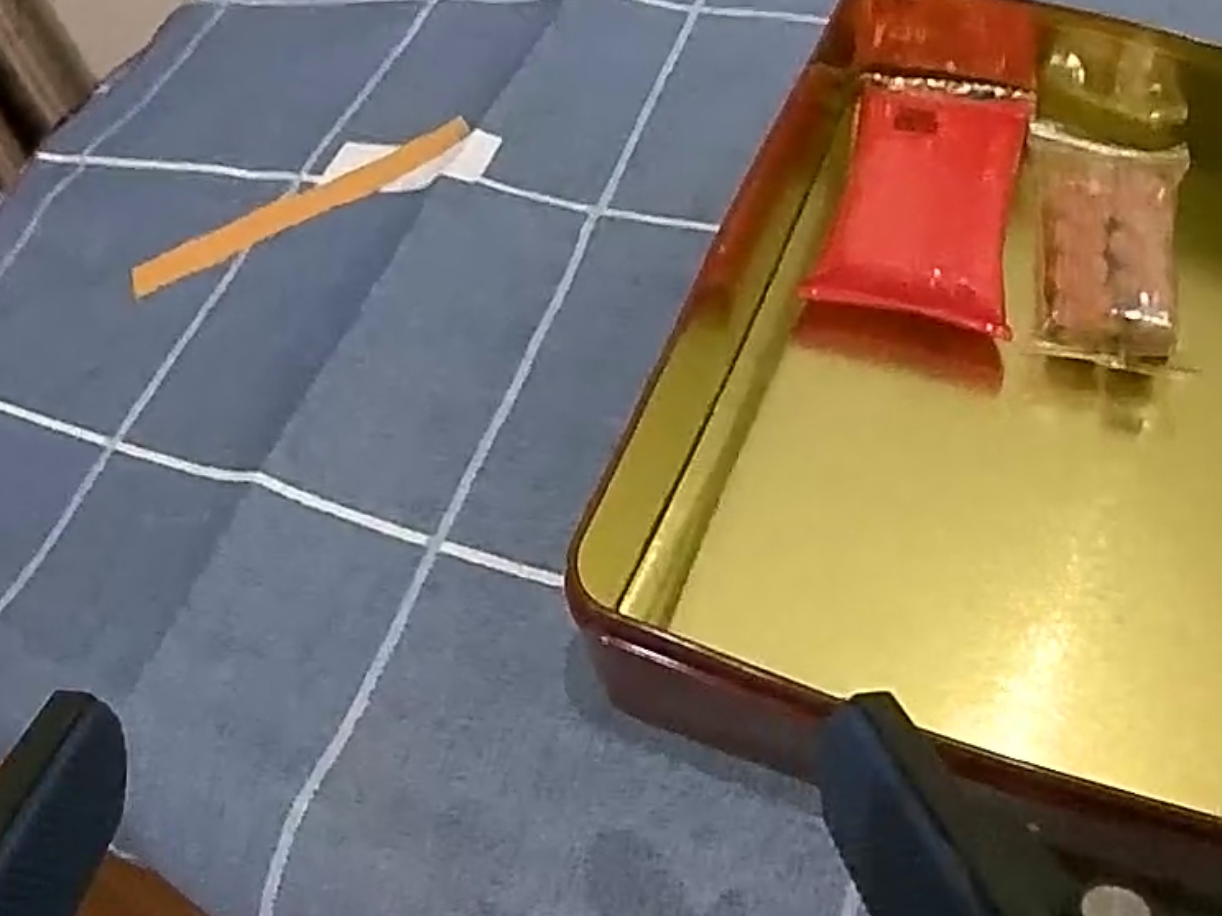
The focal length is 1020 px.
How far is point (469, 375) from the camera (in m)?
0.294
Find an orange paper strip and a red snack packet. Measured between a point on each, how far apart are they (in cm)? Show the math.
Orange paper strip: pixel (408, 157), depth ≈ 36.4 cm
Red snack packet: pixel (920, 231), depth ≈ 26.5 cm
Gap in the image plane ≈ 15.7 cm
Depth gap = 36.4 - 26.5 = 9.9 cm
Distance = √(gap in the image plane² + depth gap²) = √(15.7² + 9.9²) = 18.6 cm
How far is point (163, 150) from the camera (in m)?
0.414
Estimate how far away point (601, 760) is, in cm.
22.0
